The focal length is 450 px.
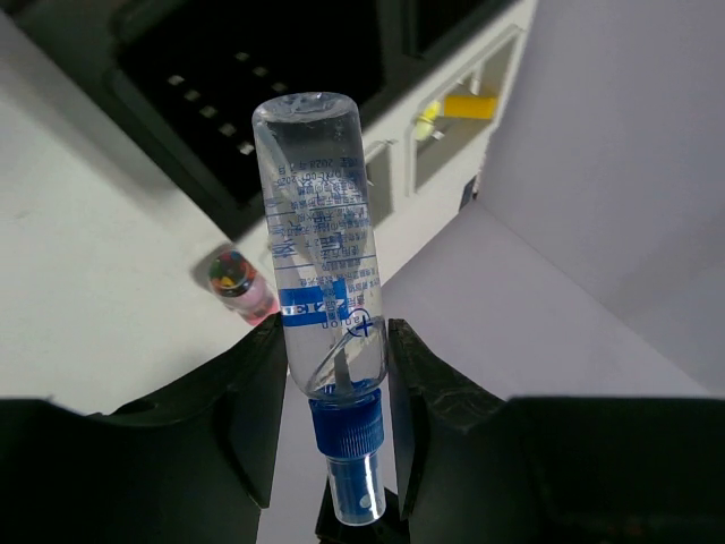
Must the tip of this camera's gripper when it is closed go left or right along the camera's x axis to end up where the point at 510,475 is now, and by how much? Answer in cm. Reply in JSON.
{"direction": "right", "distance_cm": 1.9}

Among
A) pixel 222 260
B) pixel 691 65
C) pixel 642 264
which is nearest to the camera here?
pixel 222 260

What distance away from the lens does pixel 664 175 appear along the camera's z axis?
1.824ft

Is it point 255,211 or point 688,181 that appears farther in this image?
point 688,181

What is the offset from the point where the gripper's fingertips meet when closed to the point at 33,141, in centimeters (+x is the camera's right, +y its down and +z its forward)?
(-15.8, -8.6, 7.5)

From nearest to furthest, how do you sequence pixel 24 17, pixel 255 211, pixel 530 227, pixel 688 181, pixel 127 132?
pixel 24 17
pixel 127 132
pixel 255 211
pixel 688 181
pixel 530 227

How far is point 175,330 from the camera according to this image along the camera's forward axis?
446mm

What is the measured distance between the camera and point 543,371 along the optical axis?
0.849 metres

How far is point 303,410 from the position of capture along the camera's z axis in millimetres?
869

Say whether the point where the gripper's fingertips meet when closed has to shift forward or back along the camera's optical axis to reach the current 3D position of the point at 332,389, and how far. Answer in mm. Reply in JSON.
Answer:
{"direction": "back", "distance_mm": 18}

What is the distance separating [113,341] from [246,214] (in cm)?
28.8

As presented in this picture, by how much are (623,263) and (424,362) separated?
77.1 cm

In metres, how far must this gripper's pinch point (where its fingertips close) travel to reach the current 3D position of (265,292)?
0.306

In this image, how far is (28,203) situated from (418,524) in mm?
268

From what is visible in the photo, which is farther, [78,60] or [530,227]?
[530,227]

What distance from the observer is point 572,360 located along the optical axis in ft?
2.786

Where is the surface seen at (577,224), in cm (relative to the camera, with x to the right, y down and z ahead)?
(38.5, -8.9, 76.2)

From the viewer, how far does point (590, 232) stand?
747mm

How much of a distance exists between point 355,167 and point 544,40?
21.73 inches

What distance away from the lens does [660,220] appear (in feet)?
2.005

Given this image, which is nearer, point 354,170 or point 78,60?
point 78,60

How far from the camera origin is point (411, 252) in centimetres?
86.9

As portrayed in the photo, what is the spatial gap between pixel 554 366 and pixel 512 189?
348mm

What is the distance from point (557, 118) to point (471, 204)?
1.168 feet

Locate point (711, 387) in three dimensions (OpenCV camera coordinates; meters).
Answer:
(0.638, 0.197, 0.784)

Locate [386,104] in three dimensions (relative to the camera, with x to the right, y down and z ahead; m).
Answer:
(0.014, -0.072, 0.187)

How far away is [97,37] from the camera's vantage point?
0.301ft
